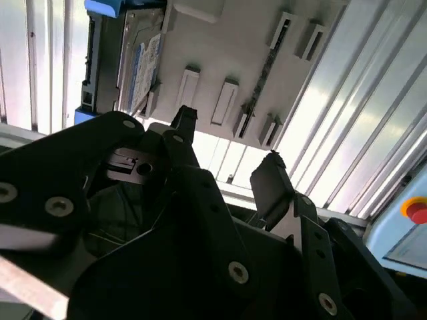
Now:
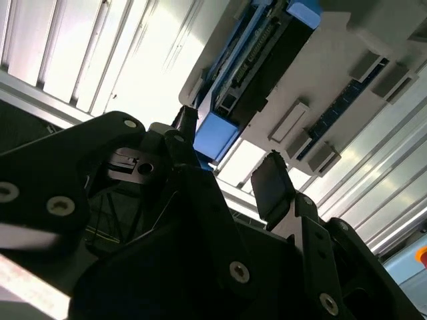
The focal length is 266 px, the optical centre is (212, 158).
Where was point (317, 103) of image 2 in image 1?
[245, 78]
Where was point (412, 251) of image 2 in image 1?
[397, 207]
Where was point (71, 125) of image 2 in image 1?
hidden
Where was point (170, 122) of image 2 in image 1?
hidden
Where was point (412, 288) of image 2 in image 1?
[413, 246]
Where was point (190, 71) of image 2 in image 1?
hidden
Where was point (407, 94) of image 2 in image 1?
[336, 48]
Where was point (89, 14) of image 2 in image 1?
[21, 49]
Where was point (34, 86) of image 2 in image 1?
[0, 122]
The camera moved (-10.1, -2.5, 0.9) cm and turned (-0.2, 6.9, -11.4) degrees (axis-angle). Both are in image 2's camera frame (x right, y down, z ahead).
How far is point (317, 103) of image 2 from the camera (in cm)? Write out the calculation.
In image 1: (245, 78)
Lens distortion: small
Without the rotation = (245, 78) rotated by (0.2, -6.9, 11.4) degrees = (228, 83)
Shift in x = 228 - 317 = -89 px
Pixels from centre = 228 - 212 = 16 px
Depth = (focal length · move right - pixels from centre · move ahead) / shift = (266 · (-10.1) - 16 · 0.9) / (-89) = (-2686.6 - 14.4) / (-89) = -2701 / (-89) = 30.3 cm
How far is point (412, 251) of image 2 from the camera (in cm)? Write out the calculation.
In image 1: (397, 207)
Lens distortion: small
Without the rotation = (397, 207) rotated by (0.2, -6.9, 11.4) degrees = (341, 233)
Shift in x = 341 - 412 = -71 px
Pixels from centre = 341 - 212 = 129 px
Depth = (focal length · move right - pixels from centre · move ahead) / shift = (266 · (-10.1) - 129 · 0.9) / (-71) = (-2686.6 - 116.1) / (-71) = -2802.7 / (-71) = 39.5 cm
